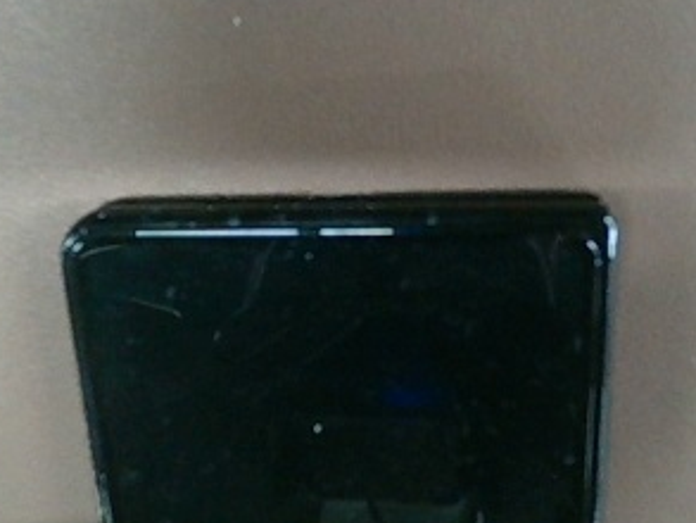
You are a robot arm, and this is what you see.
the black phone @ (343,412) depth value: 125 mm
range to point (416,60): 119 mm
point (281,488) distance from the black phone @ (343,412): 15 mm
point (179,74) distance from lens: 122 mm
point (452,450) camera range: 125 mm
